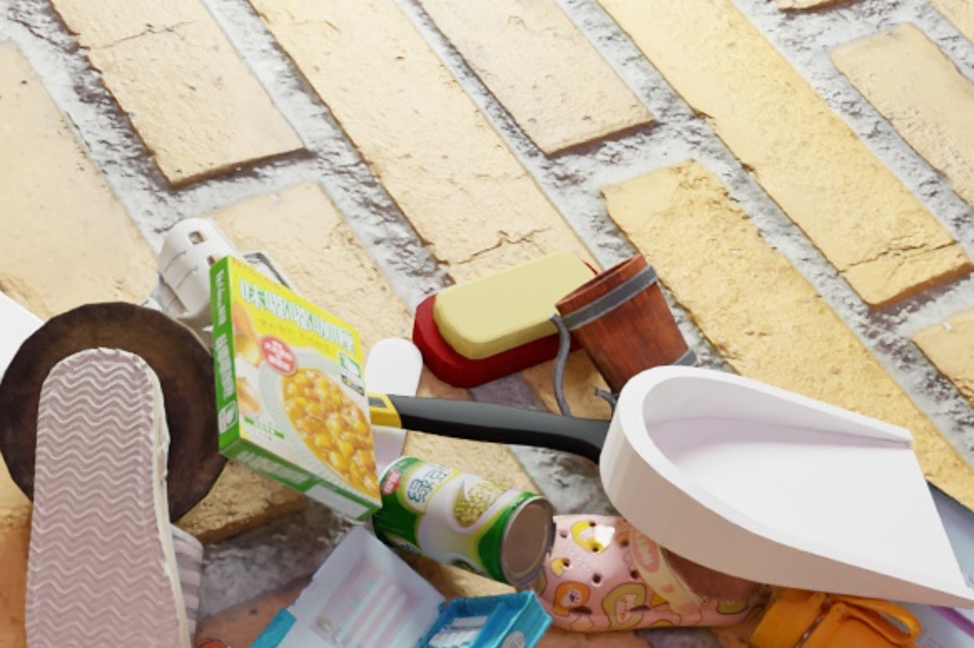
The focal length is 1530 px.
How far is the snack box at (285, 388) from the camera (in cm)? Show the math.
Opposite edges: (221, 259), (367, 518)
Real size across the line of sight ~ 20.9 cm
Apparent size = sqrt((367 - 221)**2 + (518 - 259)**2) = 297 px
Depth = focal length * real size / apparent size = 1530 * 20.9 / 297 = 107.7 cm
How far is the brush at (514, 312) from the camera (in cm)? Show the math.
Opposite edges: (411, 339), (594, 276)
Real size across the line of sight ~ 15.6 cm
Apparent size = sqrt((594 - 411)**2 + (339 - 276)**2) = 194 px
Depth = focal length * real size / apparent size = 1530 * 15.6 / 194 = 123.0 cm
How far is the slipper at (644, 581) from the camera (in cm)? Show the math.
Opposite edges: (541, 590), (766, 590)
Real size across the line of sight ~ 16.3 cm
Apparent size = 766 - 541 = 225 px
Depth = focal length * real size / apparent size = 1530 * 16.3 / 225 = 110.8 cm
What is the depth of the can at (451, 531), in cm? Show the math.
Opposite edges: (380, 494), (552, 547)
Real size across the line of sight ~ 12.7 cm
Apparent size = sqrt((552 - 380)**2 + (547 - 494)**2) = 180 px
Depth = focal length * real size / apparent size = 1530 * 12.7 / 180 = 108.0 cm
